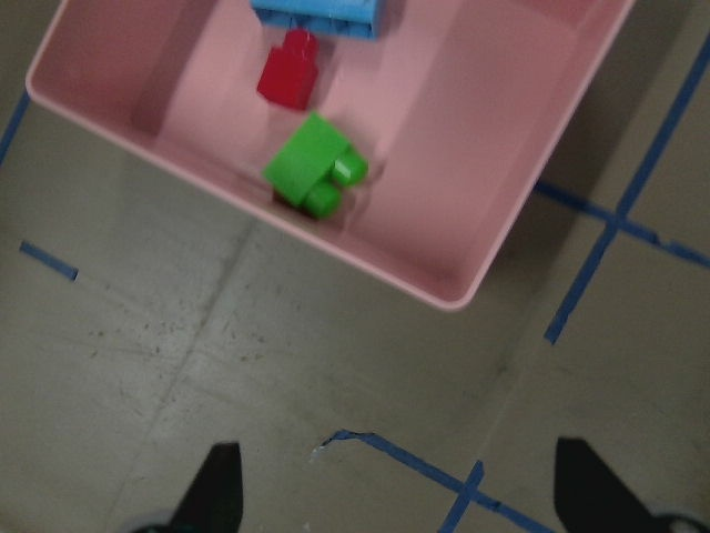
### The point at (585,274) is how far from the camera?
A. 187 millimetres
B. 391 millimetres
B. 391 millimetres

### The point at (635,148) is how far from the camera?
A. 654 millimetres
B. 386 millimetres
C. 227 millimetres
B. 386 millimetres

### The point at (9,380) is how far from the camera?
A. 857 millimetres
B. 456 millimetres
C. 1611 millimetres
B. 456 millimetres

